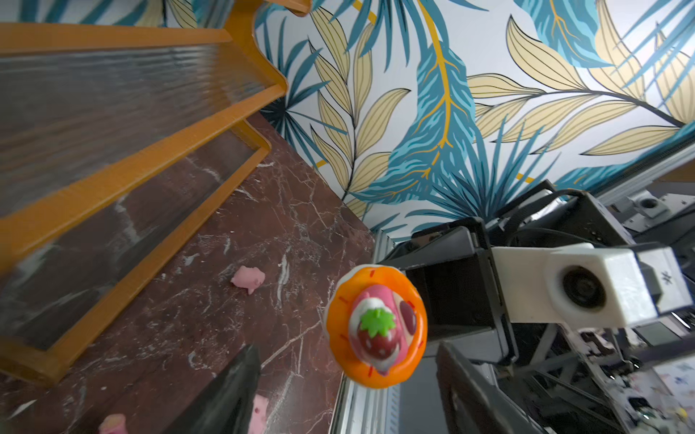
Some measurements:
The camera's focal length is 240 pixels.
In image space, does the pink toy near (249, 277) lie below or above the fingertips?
above

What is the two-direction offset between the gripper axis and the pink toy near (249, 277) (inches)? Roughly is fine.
6 inches to the left and 6 inches down

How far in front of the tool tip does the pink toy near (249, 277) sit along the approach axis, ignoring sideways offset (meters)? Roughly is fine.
0.23 meters

